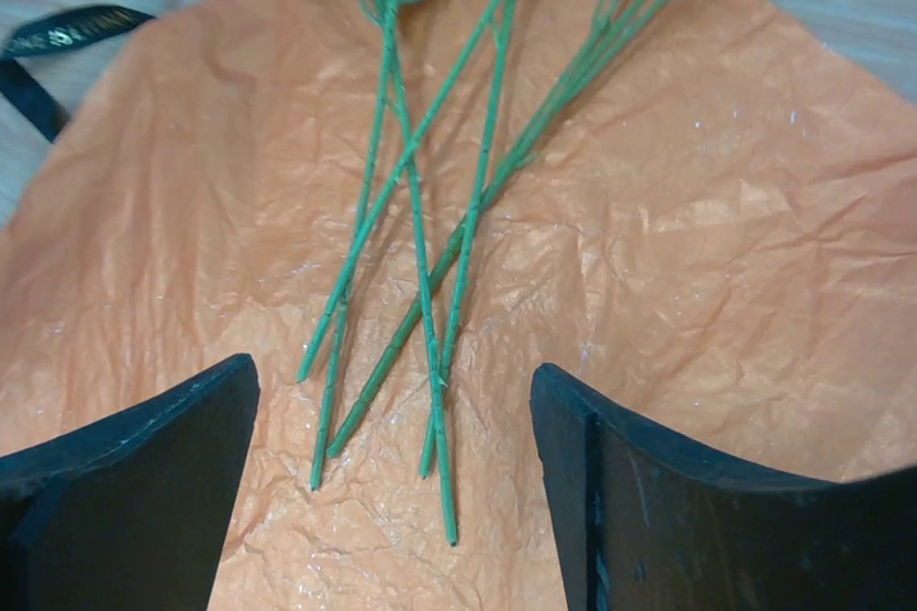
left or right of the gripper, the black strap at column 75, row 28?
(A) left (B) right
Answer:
A
